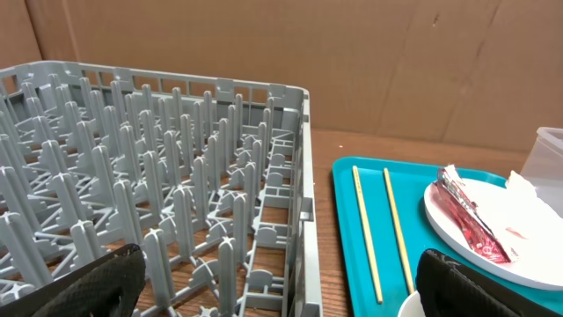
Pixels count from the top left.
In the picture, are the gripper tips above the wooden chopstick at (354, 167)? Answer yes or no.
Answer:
No
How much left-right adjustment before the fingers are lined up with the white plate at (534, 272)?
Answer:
10.9 inches to the right
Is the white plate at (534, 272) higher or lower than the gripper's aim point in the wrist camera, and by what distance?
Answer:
6.9 inches down
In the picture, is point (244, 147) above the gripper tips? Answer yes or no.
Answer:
Yes
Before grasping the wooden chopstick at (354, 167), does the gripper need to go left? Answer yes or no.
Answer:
No
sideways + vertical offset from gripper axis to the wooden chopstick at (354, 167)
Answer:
4.6 inches to the right, 5.7 inches down
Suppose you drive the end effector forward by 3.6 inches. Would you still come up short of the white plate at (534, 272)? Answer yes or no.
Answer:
Yes
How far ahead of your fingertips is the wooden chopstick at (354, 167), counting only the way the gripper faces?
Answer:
Roughly 13.3 inches
